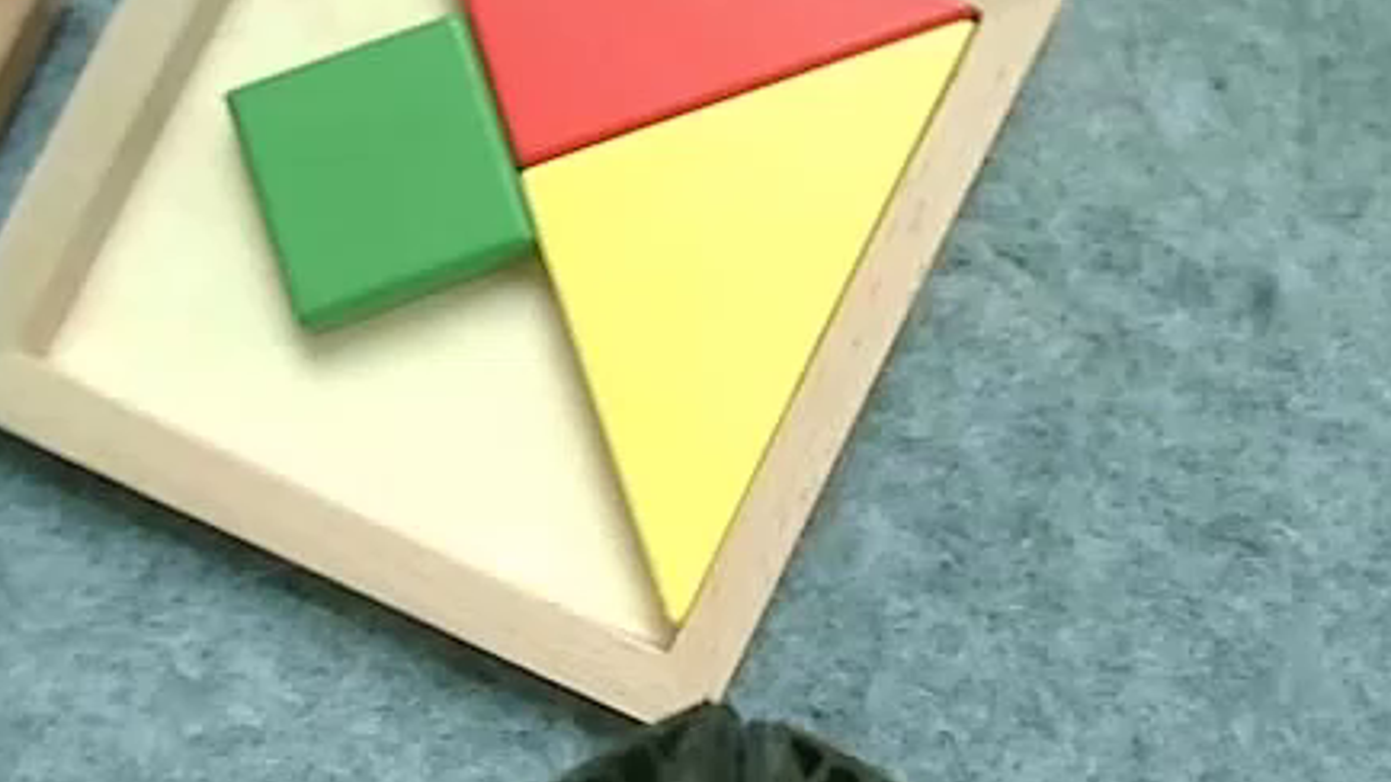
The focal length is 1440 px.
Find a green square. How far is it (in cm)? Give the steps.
Pixel: (373, 145)
Edges: (342, 52), (422, 292)
Span in the image = sqrt((422 - 342)^2 + (292 - 52)^2) = 253 px
Real span ≈ 3.6 cm
Depth = focal length * real span / span in the image = 1440 * 3.6 / 253 = 20.5 cm
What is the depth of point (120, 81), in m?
0.206
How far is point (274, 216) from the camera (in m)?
0.202
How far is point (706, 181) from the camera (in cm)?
20.5
